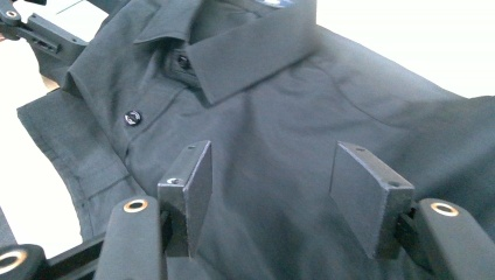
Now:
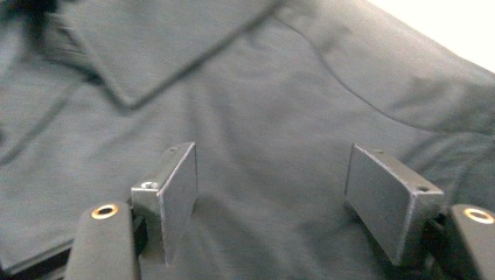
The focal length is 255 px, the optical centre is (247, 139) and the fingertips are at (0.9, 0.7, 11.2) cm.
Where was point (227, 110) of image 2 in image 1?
[268, 115]
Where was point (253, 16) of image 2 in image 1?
[295, 59]
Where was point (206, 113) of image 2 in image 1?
[254, 117]
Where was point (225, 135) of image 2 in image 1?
[262, 135]
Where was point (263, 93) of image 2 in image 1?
[294, 105]
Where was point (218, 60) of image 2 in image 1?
[269, 83]
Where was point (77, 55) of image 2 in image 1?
[183, 74]
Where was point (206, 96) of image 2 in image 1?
[256, 104]
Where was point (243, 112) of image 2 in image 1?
[278, 118]
